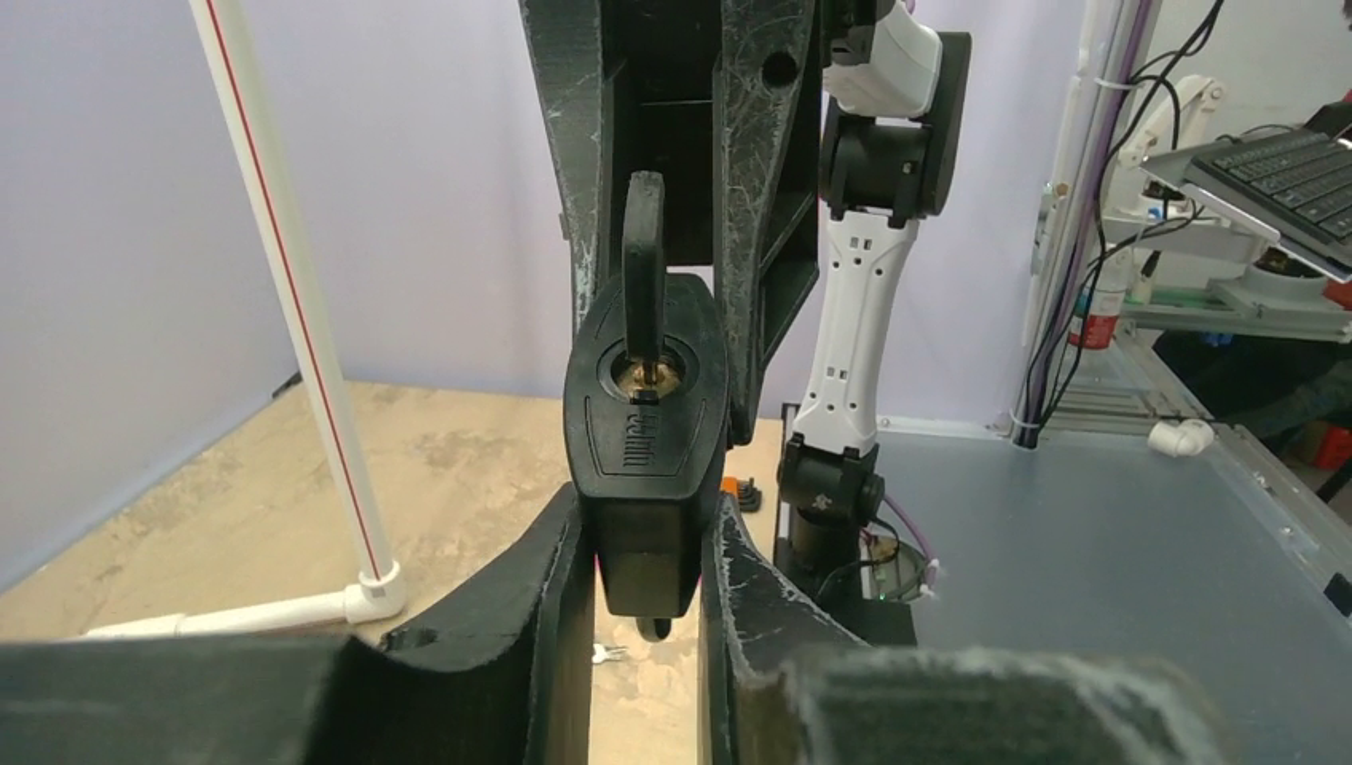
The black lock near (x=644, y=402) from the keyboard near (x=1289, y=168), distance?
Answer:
742 mm
